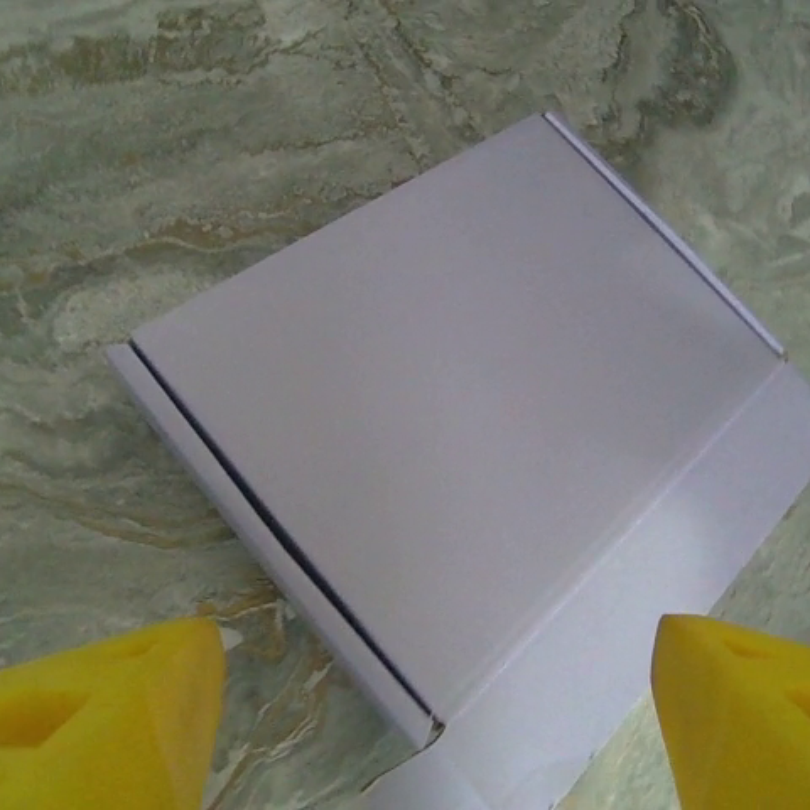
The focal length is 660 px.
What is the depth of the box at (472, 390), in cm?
21.4
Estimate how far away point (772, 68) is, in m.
0.405
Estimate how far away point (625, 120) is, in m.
0.350
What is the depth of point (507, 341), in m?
0.226
